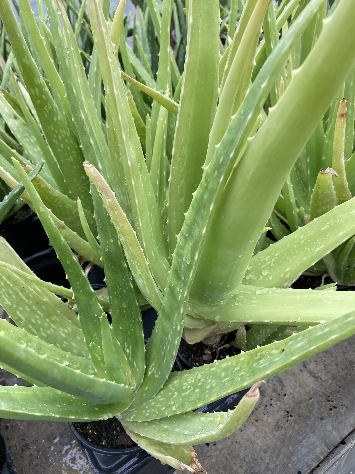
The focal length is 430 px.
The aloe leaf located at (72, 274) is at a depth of 0.493 meters.
